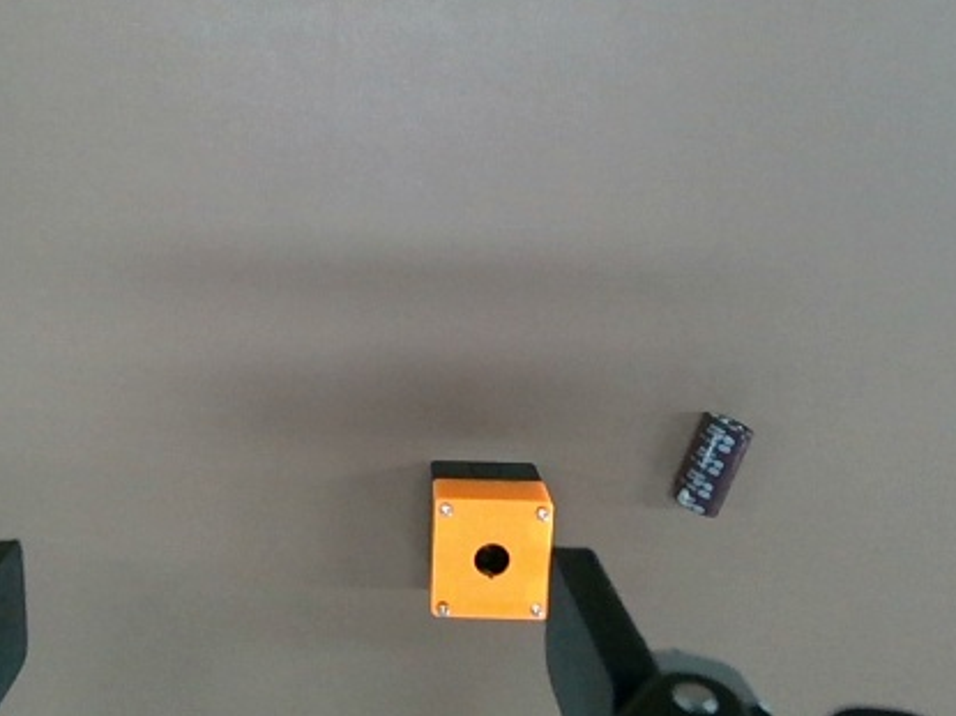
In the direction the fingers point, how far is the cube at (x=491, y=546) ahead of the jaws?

38.7 cm from the fingertips.

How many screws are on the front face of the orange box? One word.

Four

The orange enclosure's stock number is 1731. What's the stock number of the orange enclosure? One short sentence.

The orange enclosure's stock number is 1731.

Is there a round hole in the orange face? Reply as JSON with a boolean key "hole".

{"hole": true}

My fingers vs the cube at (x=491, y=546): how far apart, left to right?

It's 10.3 cm right.

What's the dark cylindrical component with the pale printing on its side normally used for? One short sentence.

It looks like an electrolytic capacitor, which is used to store and smooth electrical charge in a circuit.

